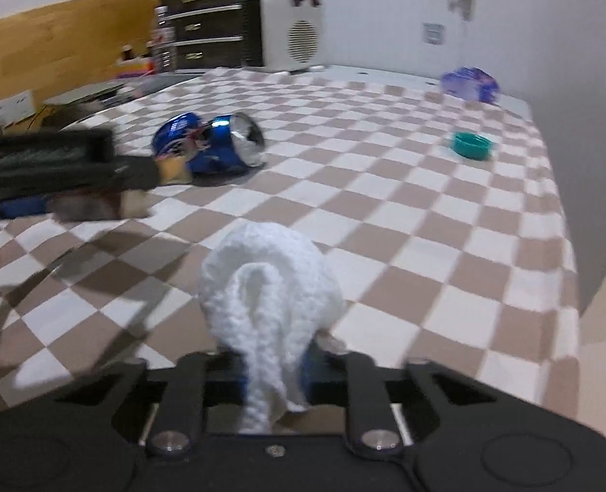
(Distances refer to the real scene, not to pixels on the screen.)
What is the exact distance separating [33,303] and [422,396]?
0.783 ft

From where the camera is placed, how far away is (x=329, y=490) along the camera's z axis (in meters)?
0.044

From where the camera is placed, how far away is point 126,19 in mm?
1025

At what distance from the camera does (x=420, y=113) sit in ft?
1.711

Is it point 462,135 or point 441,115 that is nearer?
point 462,135

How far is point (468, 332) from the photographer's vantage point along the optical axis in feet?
0.581

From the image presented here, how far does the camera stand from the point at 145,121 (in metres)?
0.536

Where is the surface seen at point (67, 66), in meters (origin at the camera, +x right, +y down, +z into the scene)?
(-0.787, -0.617, 0.914)

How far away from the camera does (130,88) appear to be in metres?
0.889

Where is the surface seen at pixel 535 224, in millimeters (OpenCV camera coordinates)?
(195, -18, 255)

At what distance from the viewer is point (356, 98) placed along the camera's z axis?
1.951ft

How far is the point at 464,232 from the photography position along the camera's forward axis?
0.255 meters

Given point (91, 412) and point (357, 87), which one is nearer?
point (91, 412)

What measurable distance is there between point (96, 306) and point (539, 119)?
1.009 meters

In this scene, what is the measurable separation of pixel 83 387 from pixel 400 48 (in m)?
1.042

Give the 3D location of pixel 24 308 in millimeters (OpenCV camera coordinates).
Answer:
(-185, 42, 185)

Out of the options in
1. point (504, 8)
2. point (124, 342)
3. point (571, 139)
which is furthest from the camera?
point (571, 139)

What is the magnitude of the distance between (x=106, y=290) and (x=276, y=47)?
2.432 ft

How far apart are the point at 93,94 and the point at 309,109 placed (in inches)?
26.94

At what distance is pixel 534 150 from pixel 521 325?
0.339 meters

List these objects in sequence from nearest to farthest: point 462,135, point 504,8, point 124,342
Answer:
point 124,342
point 462,135
point 504,8

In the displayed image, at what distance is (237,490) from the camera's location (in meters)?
0.043

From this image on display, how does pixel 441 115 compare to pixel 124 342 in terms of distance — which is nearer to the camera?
pixel 124 342
